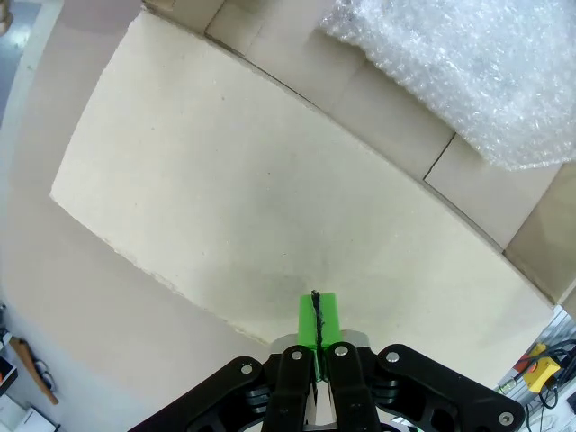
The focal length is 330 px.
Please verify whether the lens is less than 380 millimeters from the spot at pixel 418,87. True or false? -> true
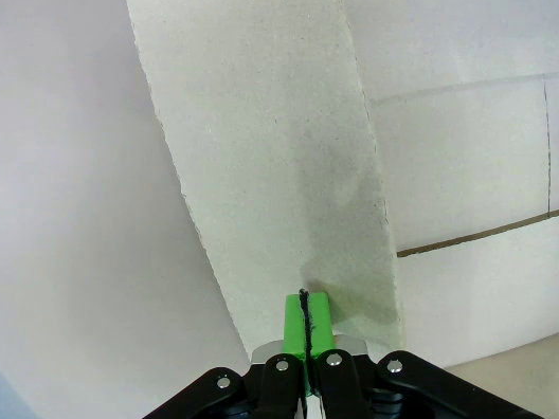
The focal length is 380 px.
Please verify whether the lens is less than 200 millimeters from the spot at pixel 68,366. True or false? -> false
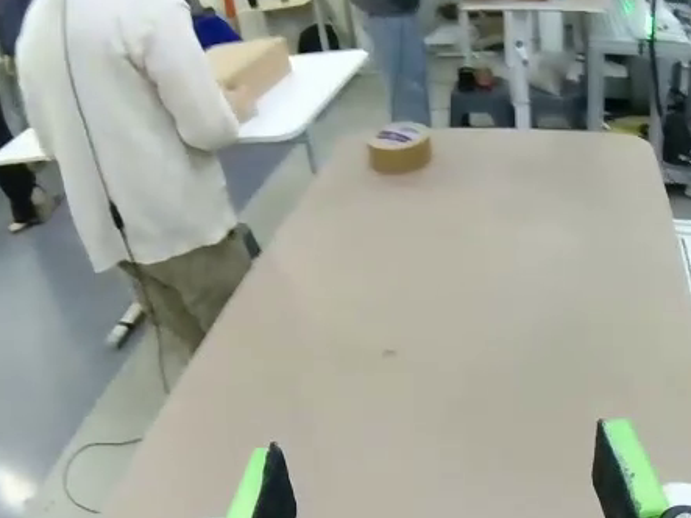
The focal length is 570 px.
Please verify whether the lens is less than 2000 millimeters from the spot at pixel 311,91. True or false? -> true
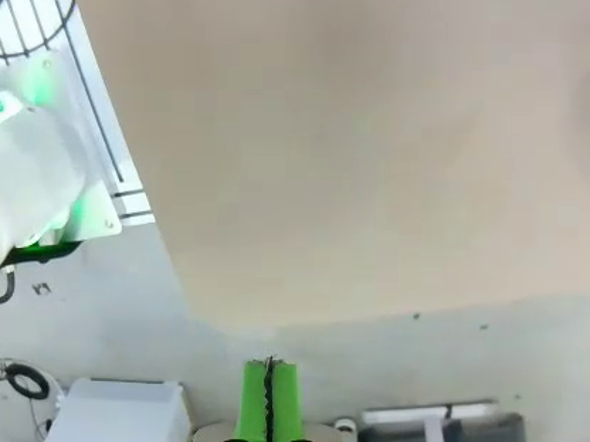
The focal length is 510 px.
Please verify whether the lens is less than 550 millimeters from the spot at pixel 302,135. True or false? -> true
